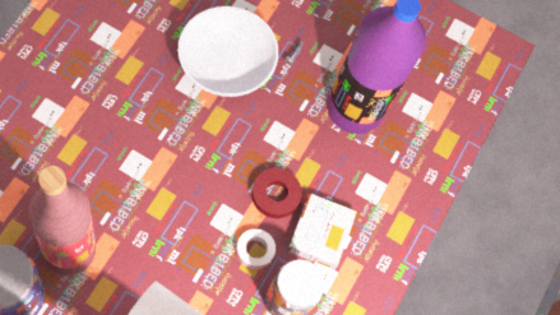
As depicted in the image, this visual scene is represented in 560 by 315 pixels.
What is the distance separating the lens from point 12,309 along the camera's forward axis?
1.18 metres

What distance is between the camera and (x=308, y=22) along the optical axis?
151.1 centimetres

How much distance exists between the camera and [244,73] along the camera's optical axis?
1458mm

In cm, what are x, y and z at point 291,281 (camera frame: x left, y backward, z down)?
(-1.4, -123.4, 16.0)

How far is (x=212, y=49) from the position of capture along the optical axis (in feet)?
4.81

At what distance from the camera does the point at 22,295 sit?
46.01 inches

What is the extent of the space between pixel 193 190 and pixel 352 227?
0.24 m

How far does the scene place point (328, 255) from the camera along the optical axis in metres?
1.35

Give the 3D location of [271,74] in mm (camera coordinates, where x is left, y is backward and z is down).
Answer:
(14, -1423, -125)

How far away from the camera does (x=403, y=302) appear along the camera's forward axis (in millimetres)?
2030

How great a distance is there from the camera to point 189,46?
1.45 m
